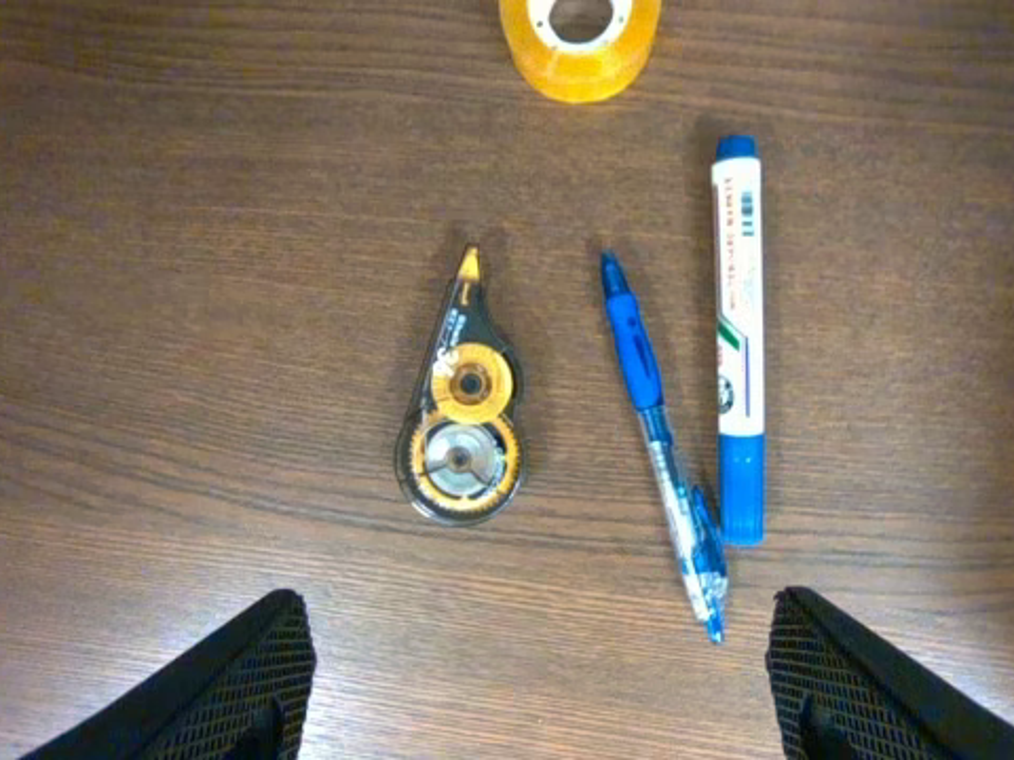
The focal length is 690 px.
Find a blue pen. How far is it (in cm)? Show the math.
Location: (696, 537)
Opposite edges: (611, 252), (722, 631)
Span in the image = sqrt((722 - 611)^2 + (631 - 252)^2) = 395 px
Physical span: about 14.1 cm
Depth = focal length * physical span / span in the image = 690 * 14.1 / 395 = 24.6 cm
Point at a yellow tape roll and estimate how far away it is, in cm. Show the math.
Location: (577, 72)
Opposite edges: (512, 51), (649, 51)
Span in the image = 649 - 512 = 137 px
Physical span: about 4.7 cm
Depth = focal length * physical span / span in the image = 690 * 4.7 / 137 = 23.7 cm
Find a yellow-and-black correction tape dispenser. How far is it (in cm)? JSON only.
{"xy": [459, 452], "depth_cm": 24.7}
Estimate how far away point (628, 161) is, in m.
0.248
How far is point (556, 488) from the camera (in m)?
0.256
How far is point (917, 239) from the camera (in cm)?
23.9
